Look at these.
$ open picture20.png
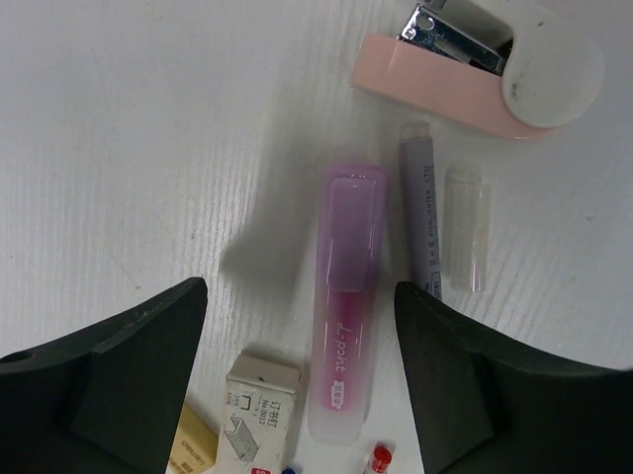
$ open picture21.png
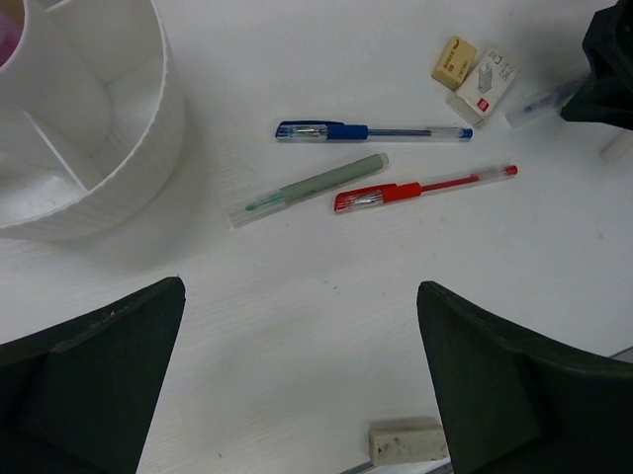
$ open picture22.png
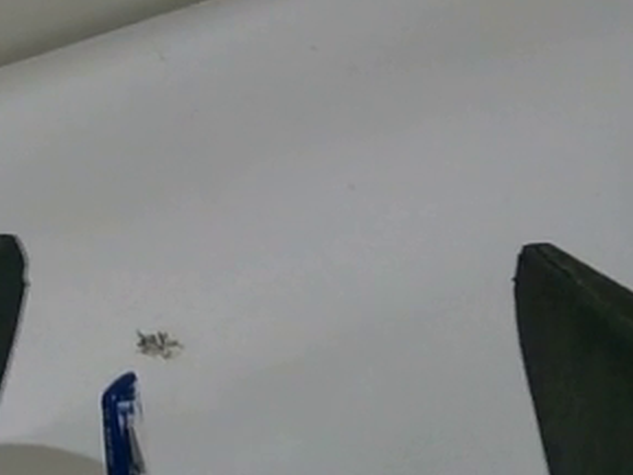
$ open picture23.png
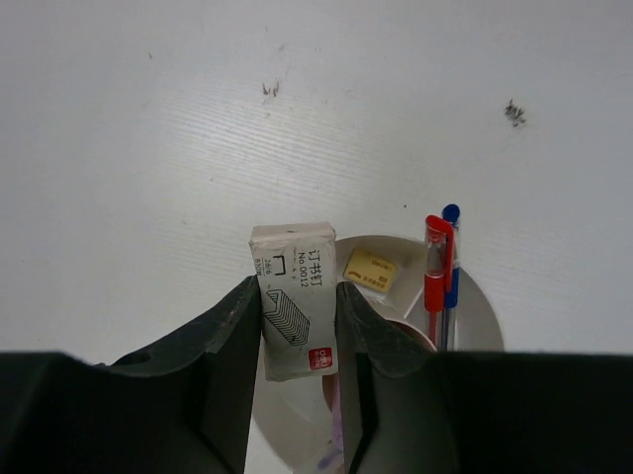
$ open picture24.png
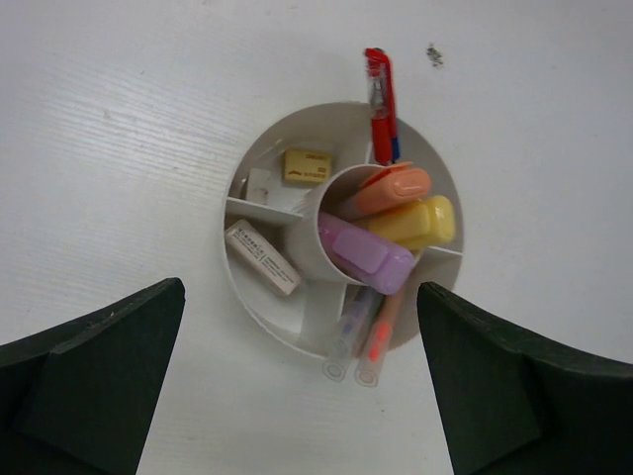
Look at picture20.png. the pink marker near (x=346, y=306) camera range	14.2 centimetres
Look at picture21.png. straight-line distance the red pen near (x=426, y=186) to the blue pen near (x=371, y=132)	5.6 centimetres
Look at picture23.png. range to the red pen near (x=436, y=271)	18.9 centimetres
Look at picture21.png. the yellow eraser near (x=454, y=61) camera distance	28.4 centimetres
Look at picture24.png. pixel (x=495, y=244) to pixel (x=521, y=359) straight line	30.9 centimetres
